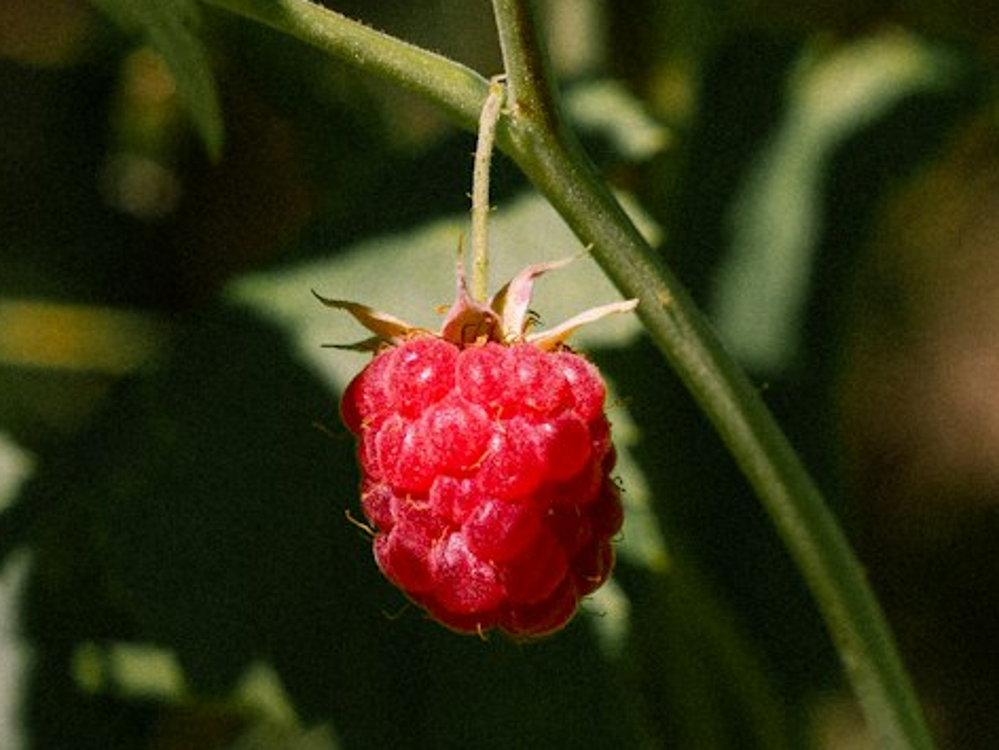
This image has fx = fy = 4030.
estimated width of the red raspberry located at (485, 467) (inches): 0.6
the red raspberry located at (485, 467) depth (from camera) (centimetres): 24.1
